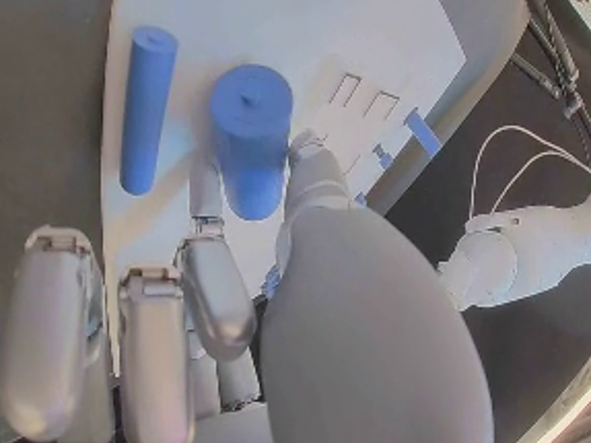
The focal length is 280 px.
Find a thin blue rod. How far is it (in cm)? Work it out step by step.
Location: (147, 108)
Opposite edges: (134, 194), (156, 29)
Span in the image = √((156 − 134)² + (194 − 29)²) = 166 px
Physical span ≈ 4.9 cm
Depth = focal length × physical span ÷ span in the image = 280 × 4.9 ÷ 166 = 8.3 cm
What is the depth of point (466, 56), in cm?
27.6
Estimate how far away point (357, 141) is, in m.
0.20
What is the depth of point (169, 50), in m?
0.07
